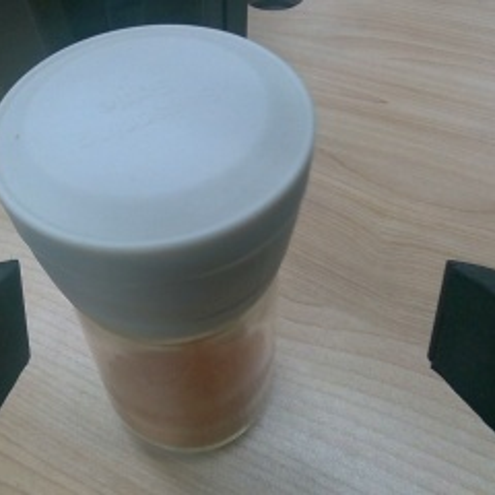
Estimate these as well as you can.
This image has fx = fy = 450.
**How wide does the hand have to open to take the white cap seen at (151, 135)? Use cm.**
5.0 centimeters.

